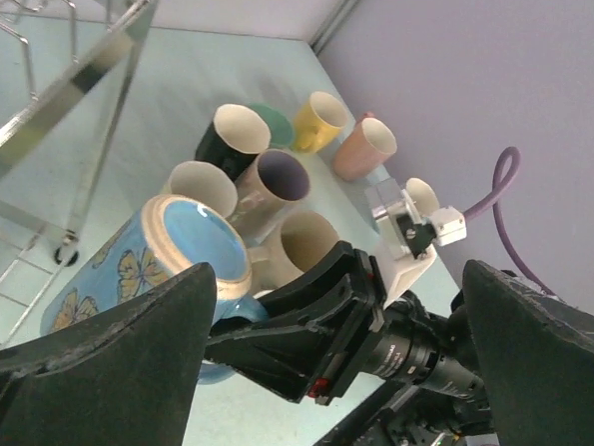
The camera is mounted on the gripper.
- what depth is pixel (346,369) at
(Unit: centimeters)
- 28.4 cm
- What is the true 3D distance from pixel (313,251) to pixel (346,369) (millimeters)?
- 302 mm
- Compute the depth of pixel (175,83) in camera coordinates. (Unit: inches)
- 28.6 in
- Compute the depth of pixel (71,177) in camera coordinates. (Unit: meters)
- 0.559 m
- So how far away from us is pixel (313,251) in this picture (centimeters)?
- 58.0 cm
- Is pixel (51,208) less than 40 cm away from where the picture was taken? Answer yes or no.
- no
